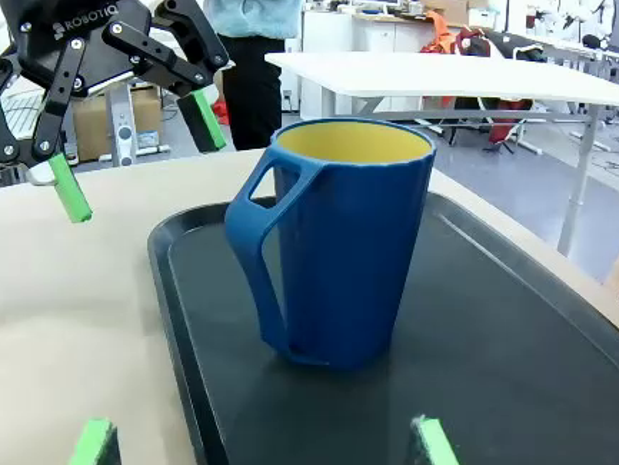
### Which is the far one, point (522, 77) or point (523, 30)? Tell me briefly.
As for point (522, 77) and point (523, 30), the farther away is point (523, 30).

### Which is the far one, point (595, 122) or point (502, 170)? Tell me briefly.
As for point (595, 122) and point (502, 170), the farther away is point (502, 170).

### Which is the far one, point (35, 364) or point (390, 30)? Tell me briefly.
As for point (35, 364) and point (390, 30), the farther away is point (390, 30).

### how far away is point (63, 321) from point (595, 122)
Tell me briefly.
Measured point to point, point (595, 122) and point (63, 321) are 1.78 metres apart.

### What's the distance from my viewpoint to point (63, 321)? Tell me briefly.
Along the camera's viewing axis, point (63, 321) is 0.30 metres out.

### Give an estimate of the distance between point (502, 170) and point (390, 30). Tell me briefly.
Straight-line distance, point (502, 170) to point (390, 30): 1.38 metres.

